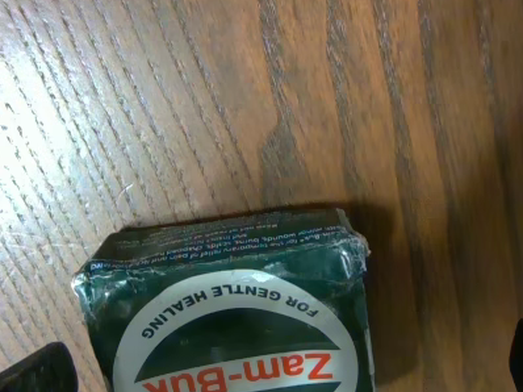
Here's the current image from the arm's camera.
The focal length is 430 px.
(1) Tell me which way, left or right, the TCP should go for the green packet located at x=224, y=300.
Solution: left
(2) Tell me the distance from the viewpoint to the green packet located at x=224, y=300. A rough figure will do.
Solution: approx. 4 inches
